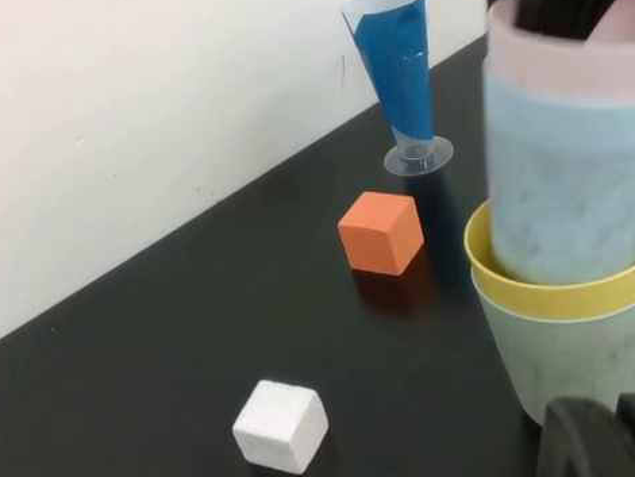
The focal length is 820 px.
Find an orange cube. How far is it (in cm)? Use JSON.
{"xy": [383, 231], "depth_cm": 48.0}
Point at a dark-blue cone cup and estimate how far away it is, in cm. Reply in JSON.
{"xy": [399, 56], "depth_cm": 53.5}
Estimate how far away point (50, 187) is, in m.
0.560
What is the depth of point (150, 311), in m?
0.551
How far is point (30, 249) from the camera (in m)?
0.568
